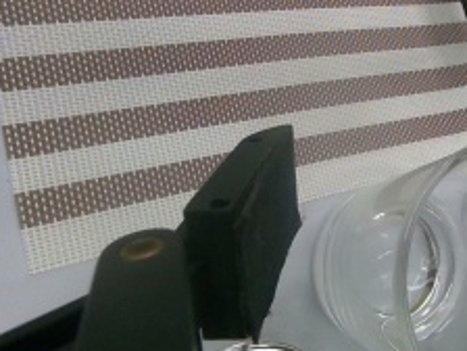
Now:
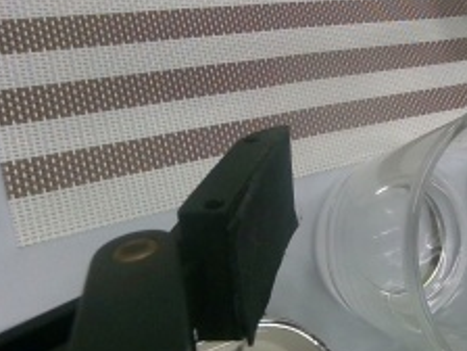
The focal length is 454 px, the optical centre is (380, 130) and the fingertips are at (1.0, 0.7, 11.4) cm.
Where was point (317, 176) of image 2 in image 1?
[316, 202]
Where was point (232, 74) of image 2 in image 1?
[234, 104]
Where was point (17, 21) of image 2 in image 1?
[32, 58]
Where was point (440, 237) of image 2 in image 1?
[435, 260]
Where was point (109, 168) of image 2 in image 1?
[116, 197]
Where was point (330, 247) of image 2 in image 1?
[327, 271]
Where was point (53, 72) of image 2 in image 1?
[64, 105]
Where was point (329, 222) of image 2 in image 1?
[327, 247]
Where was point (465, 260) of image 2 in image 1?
[459, 285]
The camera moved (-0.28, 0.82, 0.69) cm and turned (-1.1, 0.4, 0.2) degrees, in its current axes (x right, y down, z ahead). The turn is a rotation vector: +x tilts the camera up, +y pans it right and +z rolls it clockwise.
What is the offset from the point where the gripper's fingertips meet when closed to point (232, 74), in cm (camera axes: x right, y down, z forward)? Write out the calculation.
Match in image 1: (234, 104)
Lens distortion: small
Without the rotation = (234, 104) rotated by (1.1, -0.4, -0.2) degrees = (230, 96)
Shift in y = 96 - 74 = 22 px
Pixels from centre = 96 - 130 = -34 px
Depth = (focal length × move down - pixels from centre × move ahead) / shift = (454 × 0.82 - (-34) × 0.69) / 22 = (372.28 - (-23.46)) / 22 = 395.74 / 22 = 18.0 cm
Right of the camera = (x - centre x) × depth / focal length = (232 - 380) × 18.0 / 454 = -5.9 cm
Down from the camera = (y - centre y) × depth / focal length = (74 - 130) × 18.0 / 454 = -2.2 cm
From the fingertips = (right, down, depth) - fingertips = (-5.9, -2.2, 18.0) - (1.0, 0.7, 11.4) = (-6.9, -2.9, 6.6) cm
Between the fingers? no
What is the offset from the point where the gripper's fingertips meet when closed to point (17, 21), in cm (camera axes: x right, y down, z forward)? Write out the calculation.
Match in image 1: (32, 58)
Lens distortion: small
Without the rotation = (32, 58) rotated by (1.1, -0.4, -0.2) degrees = (26, 50)
Shift in y = 50 - 21 = 29 px
Pixels from centre = 50 - 130 = -80 px
Depth = (focal length × move down - pixels from centre × move ahead) / shift = (454 × 0.82 - (-80) × 0.69) / 29 = (372.28 - (-55.2)) / 29 = 427.48 / 29 = 14.7 cm
Right of the camera = (x - centre x) × depth / focal length = (17 - 380) × 14.7 / 454 = -11.8 cm
Down from the camera = (y - centre y) × depth / focal length = (21 - 130) × 14.7 / 454 = -3.5 cm
From the fingertips = (right, down, depth) - fingertips = (-11.8, -3.5, 14.7) - (1.0, 0.7, 11.4) = (-12.8, -4.2, 3.3) cm
Between the fingers? no
